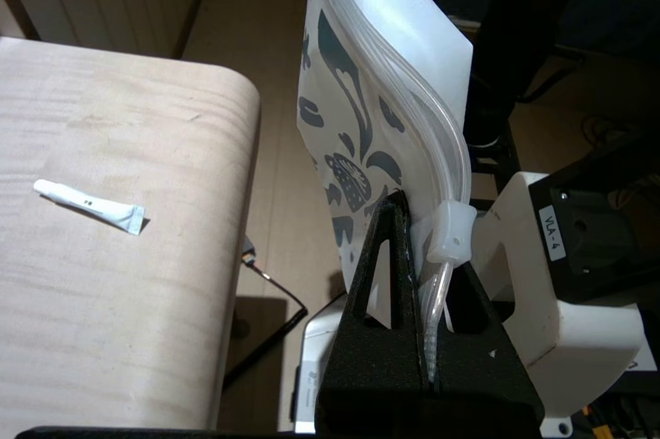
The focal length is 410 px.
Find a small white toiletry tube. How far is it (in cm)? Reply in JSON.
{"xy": [89, 206], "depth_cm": 26.4}
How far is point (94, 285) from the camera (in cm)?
25.0
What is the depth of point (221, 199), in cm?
31.0
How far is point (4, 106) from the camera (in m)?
0.307
